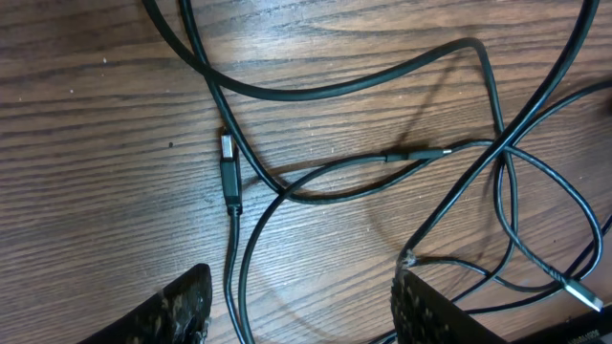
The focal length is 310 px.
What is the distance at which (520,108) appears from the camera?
0.21 meters

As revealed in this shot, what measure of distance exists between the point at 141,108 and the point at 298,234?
115mm

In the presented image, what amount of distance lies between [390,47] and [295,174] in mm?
85

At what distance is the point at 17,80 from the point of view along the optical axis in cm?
12.3

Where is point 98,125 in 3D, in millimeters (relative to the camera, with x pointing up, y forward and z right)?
(21, 139, -94)

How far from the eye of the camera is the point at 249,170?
17.0 centimetres

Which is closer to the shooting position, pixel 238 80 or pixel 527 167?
pixel 238 80

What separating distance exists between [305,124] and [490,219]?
0.18m

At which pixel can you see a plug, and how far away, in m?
(228, 172), 0.162 m

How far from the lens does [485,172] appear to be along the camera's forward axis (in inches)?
8.79

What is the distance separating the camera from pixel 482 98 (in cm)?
19.3

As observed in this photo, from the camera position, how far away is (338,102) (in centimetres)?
16.7

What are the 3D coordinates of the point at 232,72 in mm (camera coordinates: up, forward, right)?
(47, 145, -35)

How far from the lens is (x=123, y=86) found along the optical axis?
0.443ft

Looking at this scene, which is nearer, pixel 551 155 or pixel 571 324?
pixel 551 155

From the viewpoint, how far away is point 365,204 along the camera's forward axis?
0.20 metres

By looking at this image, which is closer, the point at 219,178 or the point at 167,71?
the point at 167,71

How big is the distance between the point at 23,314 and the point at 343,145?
0.20 metres
